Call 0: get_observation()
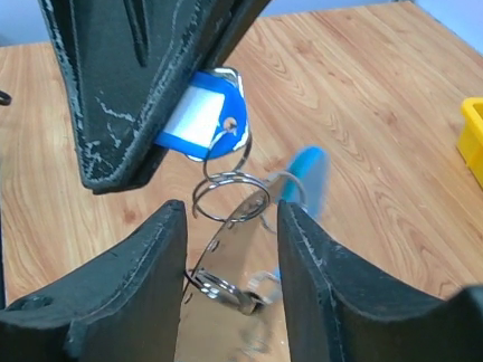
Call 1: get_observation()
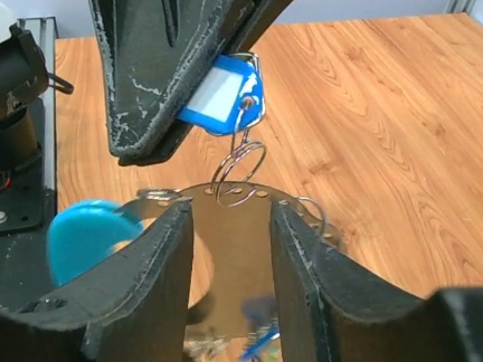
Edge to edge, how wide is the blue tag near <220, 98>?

20 millimeters

